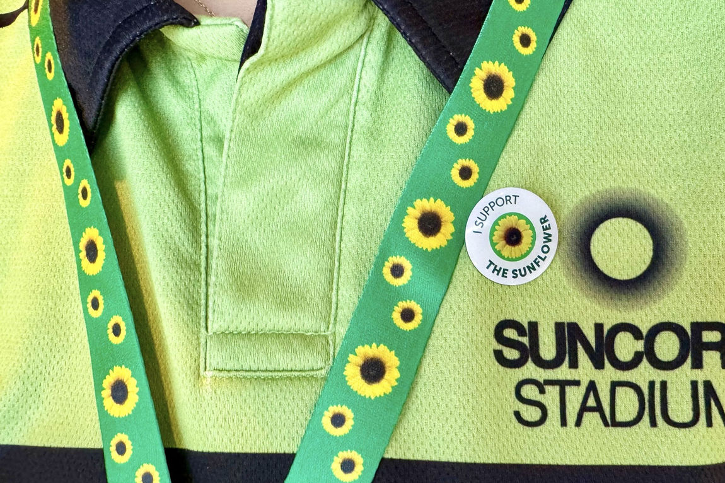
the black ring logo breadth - 3.2 centimetres
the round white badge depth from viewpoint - 28.2 centimetres
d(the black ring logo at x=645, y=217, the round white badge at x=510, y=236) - 3.4 centimetres
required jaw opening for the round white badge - 2.5 centimetres
